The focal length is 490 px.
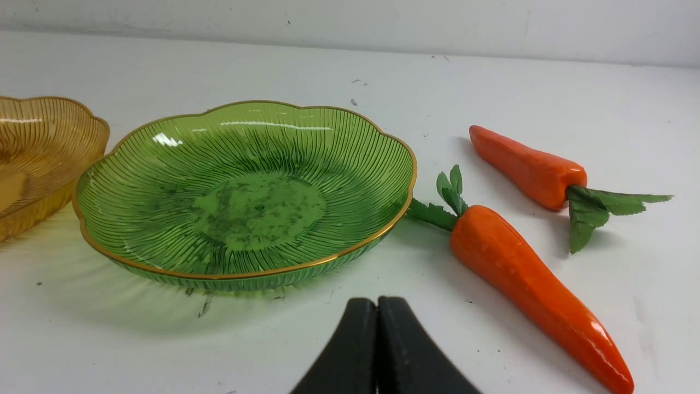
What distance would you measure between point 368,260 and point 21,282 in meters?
0.23

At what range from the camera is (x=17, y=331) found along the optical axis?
0.984 feet

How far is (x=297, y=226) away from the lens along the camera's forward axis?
1.250 feet

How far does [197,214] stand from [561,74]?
0.51m

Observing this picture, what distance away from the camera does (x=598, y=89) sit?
0.62 metres

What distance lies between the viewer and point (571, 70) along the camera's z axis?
67.1cm

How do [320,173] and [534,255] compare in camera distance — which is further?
[320,173]

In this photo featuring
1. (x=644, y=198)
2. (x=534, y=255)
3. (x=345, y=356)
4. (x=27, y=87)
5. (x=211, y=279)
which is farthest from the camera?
(x=27, y=87)

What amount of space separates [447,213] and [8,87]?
55.3 centimetres

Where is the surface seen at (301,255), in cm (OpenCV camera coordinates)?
(-4.2, 3.6, 35.3)

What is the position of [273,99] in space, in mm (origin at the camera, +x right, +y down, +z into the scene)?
(-102, -125, 581)

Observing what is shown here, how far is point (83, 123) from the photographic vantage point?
44.4cm

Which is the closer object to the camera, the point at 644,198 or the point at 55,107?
the point at 644,198

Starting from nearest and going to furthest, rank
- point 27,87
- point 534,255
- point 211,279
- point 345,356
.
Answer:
point 345,356 < point 211,279 < point 534,255 < point 27,87

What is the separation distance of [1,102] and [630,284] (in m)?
0.56

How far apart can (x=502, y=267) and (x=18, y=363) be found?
292mm

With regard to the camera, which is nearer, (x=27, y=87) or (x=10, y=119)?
(x=10, y=119)

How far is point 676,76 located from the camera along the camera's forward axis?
66.0cm

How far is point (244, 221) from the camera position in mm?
387

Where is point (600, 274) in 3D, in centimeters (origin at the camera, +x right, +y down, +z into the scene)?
(17.0, 4.9, 35.5)

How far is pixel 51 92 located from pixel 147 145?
0.877 ft

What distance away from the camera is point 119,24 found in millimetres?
740

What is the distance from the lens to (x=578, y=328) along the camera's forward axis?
28.4 cm
